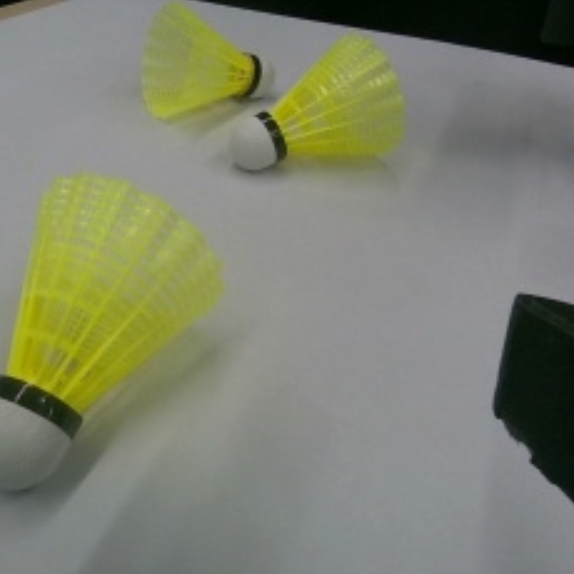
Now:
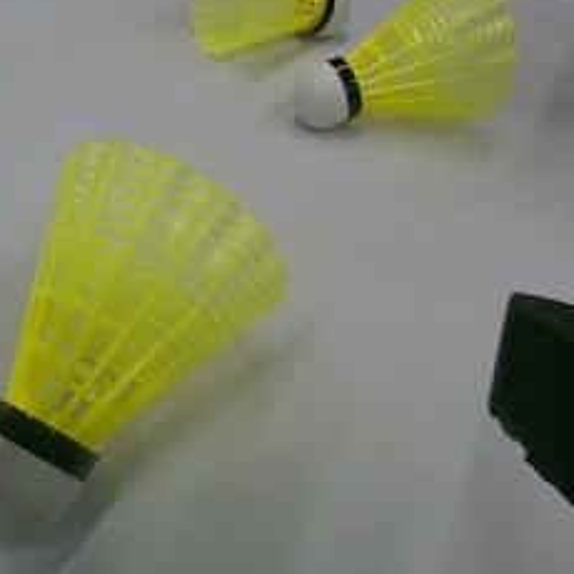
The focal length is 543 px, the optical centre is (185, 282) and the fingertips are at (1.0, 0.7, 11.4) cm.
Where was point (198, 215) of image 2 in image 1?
[147, 223]
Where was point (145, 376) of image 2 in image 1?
[115, 350]
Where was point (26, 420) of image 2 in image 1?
[24, 386]
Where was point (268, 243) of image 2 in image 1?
[203, 243]
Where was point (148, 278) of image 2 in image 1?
[112, 272]
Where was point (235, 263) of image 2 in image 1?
[179, 258]
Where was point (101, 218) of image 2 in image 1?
[73, 231]
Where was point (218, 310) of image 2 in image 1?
[168, 296]
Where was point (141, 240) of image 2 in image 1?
[105, 244]
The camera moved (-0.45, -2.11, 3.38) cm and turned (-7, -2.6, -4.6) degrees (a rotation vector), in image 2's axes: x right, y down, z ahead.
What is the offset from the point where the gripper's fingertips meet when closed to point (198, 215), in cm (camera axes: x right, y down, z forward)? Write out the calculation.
Same point in image 1: (147, 223)
Lens distortion: small
With the camera's turn undone = (147, 223) rotated by (7, 2.6, 4.6) degrees = (179, 153)
Shift in y = 153 − 215 = -62 px
Pixels from centre = 153 − 282 = -129 px
Depth = (focal length × move down − pixels from centre × move ahead) ÷ shift = (543 × (-2.11) − (-129) × 3.38) ÷ (-62) = (-1145.73 − (-436.02)) ÷ (-62) = -709.71 ÷ (-62) = 11.4 cm
Right of the camera = (x − centre x) × depth ÷ focal length = (198 − 185) × 11.4 ÷ 543 = 0.3 cm
Down from the camera = (y − centre y) × depth ÷ focal length = (215 − 282) × 11.4 ÷ 543 = -1.4 cm
Offset = (right, down, depth) − fingertips = (0.3, -1.4, 11.4) − (1.0, 0.7, 11.4) = (-0.7, -2.1, 0.0) cm
Between the fingers? no
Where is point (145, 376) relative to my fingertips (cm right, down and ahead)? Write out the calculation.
Same point in image 1: (115, 350)
Lens distortion: small
With the camera's turn undone = (115, 350) rotated by (7, 2.6, 4.6) degrees = (138, 278)
Shift in y = 278 − 376 = -98 px
Pixels from centre = 278 − 282 = -4 px
Depth = (focal length × move down − pixels from centre × move ahead) ÷ shift = (543 × (-2.11) − (-4) × 3.38) ÷ (-98) = (-1145.73 − (-13.52)) ÷ (-98) = -1132.21 ÷ (-98) = 11.6 cm
Right of the camera = (x − centre x) × depth ÷ focal length = (145 − 185) × 11.6 ÷ 543 = -0.9 cm
Down from the camera = (y − centre y) × depth ÷ focal length = (376 − 282) × 11.6 ÷ 543 = 2.0 cm
Offset = (right, down, depth) − fingertips = (-0.9, 2.0, 11.6) − (1.0, 0.7, 11.4) = (-1.9, 1.3, 0.2) cm
Between the fingers? maybe
